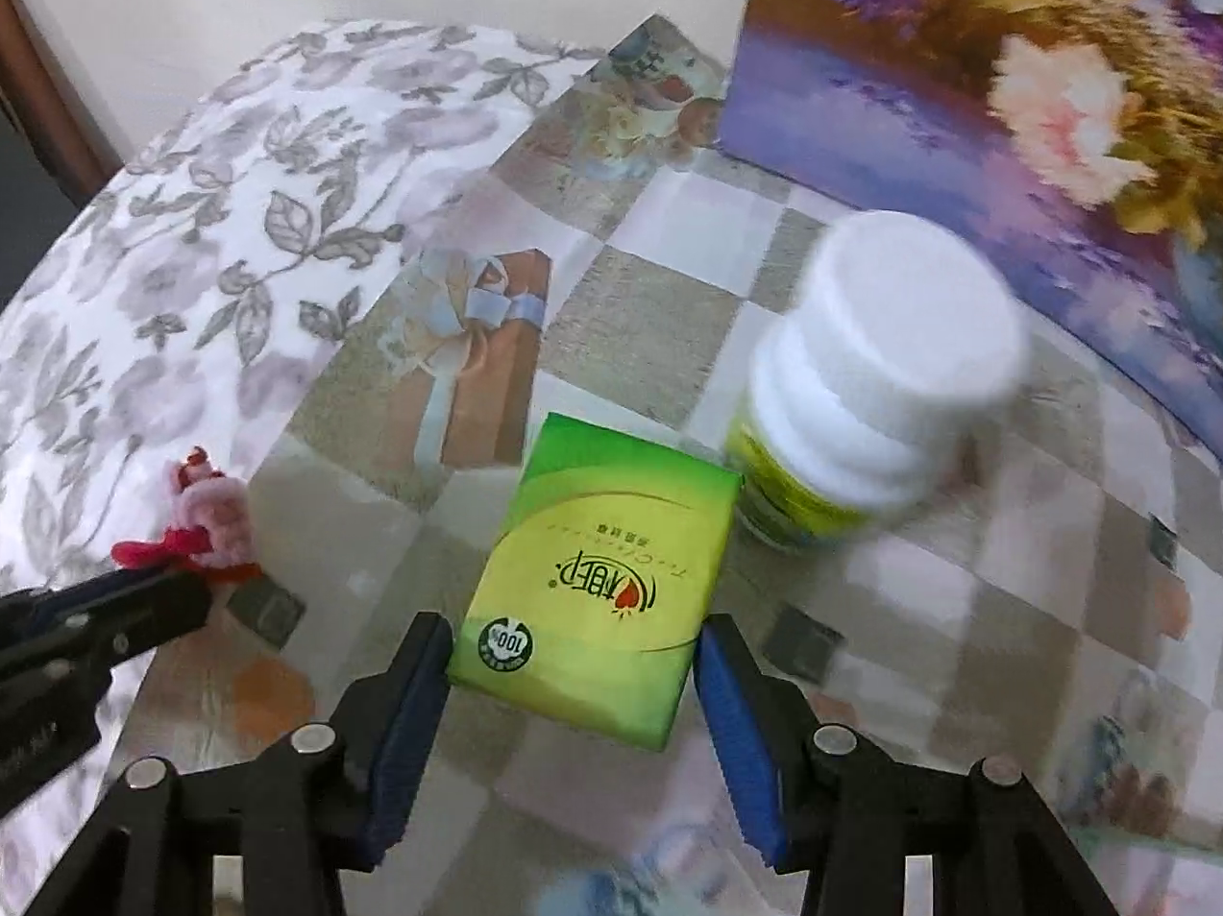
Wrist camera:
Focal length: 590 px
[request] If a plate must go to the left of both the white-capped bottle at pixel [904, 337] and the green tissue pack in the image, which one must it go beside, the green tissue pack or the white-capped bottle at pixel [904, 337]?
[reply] the green tissue pack
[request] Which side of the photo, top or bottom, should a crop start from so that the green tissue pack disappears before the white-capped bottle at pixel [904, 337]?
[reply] bottom
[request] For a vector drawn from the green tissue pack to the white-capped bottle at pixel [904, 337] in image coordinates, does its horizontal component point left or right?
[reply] right
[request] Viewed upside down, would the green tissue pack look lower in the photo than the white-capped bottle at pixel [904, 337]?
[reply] no
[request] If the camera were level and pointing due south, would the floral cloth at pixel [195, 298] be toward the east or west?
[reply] east
